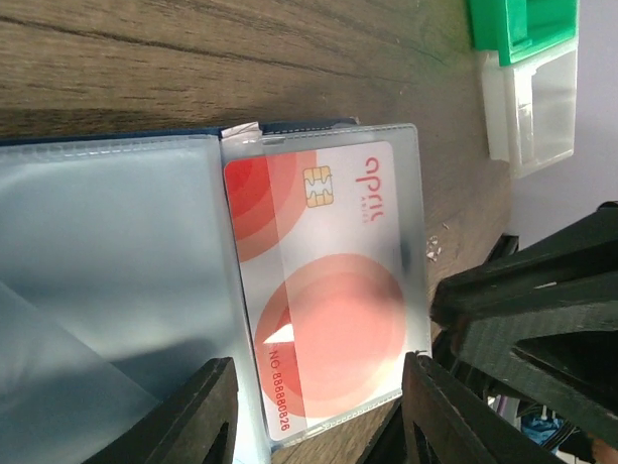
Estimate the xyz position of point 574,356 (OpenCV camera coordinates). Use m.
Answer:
(0.088, 0.041, 0.127)

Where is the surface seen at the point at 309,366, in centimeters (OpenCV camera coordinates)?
(0.0, 4.1, 12.0)

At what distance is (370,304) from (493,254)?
416 millimetres

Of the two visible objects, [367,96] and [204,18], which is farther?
[367,96]

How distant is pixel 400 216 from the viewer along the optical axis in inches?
5.12

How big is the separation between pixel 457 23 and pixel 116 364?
347 mm

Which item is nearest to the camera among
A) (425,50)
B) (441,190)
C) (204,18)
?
(204,18)

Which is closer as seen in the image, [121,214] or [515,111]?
[121,214]

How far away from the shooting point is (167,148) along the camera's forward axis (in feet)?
0.267

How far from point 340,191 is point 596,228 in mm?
90

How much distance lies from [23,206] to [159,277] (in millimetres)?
27

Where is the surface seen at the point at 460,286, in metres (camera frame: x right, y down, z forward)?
(0.047, 0.017, 0.122)

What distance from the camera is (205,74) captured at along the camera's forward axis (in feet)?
0.355

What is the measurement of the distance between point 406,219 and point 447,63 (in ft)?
0.713

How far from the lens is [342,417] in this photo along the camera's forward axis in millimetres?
129

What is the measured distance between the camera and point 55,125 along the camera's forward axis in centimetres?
7.8

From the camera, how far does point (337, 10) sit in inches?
6.45

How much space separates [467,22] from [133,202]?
36.4cm

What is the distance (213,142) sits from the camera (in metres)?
0.091

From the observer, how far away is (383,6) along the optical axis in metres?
0.202

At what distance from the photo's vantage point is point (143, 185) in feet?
0.257

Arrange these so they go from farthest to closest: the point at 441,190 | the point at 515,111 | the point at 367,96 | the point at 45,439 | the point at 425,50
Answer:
the point at 515,111 > the point at 441,190 > the point at 425,50 > the point at 367,96 > the point at 45,439

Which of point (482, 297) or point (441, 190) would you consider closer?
point (482, 297)
